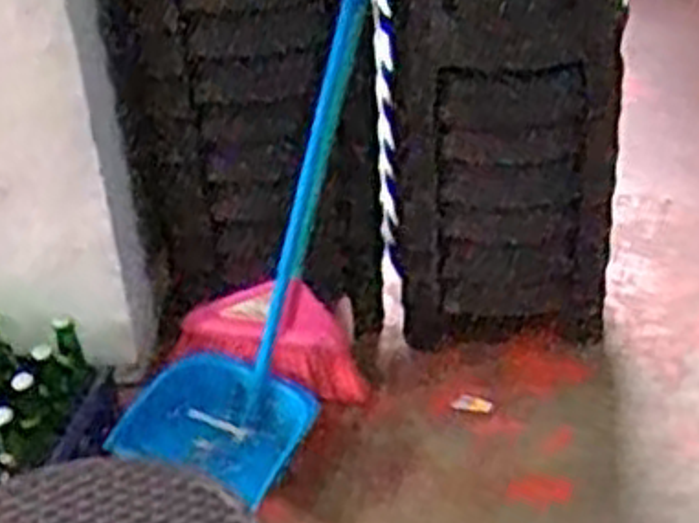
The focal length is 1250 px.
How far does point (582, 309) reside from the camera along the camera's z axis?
6.800 ft

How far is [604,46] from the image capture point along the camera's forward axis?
5.810ft

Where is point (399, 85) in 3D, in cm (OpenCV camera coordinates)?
(7.7, -27.3, 193.3)

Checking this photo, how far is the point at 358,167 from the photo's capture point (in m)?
2.040

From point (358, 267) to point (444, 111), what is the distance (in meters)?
0.352

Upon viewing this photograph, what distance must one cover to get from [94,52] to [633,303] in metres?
0.961

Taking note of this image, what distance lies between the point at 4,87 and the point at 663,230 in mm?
1226

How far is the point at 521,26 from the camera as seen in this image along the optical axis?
5.851 ft

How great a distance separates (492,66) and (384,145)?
0.822 ft

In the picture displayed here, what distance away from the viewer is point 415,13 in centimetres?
183.0

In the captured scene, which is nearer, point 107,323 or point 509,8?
point 509,8

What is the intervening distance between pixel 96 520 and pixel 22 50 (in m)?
0.819

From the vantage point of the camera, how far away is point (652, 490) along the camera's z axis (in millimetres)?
1833

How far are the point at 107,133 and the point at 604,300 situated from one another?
2.863ft

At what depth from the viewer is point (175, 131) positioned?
1.862m

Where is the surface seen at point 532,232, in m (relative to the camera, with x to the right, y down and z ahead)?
(0.298, -0.048, 2.028)

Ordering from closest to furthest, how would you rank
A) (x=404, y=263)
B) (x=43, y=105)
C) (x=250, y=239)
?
(x=43, y=105), (x=250, y=239), (x=404, y=263)

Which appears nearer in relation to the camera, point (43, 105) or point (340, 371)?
point (43, 105)

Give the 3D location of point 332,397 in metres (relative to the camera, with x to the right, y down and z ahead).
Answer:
(-0.025, 0.211, 1.968)

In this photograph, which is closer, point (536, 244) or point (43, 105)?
point (43, 105)

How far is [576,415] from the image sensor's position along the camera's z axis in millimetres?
1952

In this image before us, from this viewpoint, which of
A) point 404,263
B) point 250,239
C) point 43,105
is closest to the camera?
point 43,105

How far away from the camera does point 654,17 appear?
252.6cm
